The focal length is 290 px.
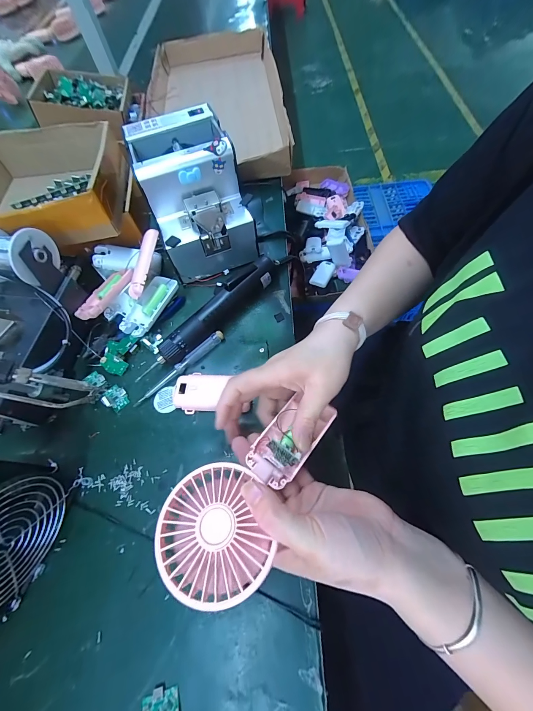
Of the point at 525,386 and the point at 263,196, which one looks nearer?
the point at 525,386

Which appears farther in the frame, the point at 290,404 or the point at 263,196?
the point at 263,196

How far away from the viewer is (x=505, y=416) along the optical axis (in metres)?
0.197

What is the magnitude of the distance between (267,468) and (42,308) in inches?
12.86

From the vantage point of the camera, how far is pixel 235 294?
1.259 feet

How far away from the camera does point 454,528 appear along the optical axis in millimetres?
219

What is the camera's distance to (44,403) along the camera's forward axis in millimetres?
242

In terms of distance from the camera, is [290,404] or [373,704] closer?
[290,404]

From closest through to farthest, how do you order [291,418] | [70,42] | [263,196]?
[291,418] → [263,196] → [70,42]

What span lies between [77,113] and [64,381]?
1.809 ft

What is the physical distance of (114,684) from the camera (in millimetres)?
264

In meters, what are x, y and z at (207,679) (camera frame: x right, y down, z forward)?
(-0.051, 0.275, 0.264)

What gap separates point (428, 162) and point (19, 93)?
1.806 metres

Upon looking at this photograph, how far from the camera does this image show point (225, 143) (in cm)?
33.6

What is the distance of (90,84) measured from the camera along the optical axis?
508mm

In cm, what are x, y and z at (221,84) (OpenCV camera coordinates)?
(-12.9, -76.6, 76.6)

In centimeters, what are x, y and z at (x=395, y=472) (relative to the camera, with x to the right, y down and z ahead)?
(13.3, 11.9, 31.0)

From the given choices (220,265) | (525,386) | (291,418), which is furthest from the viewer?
(220,265)

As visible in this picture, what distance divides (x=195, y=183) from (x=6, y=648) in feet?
1.702

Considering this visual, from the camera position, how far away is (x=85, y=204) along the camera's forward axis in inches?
13.49

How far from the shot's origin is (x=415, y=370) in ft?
0.844

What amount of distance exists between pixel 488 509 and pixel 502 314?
0.126m

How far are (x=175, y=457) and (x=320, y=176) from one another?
3.336 ft
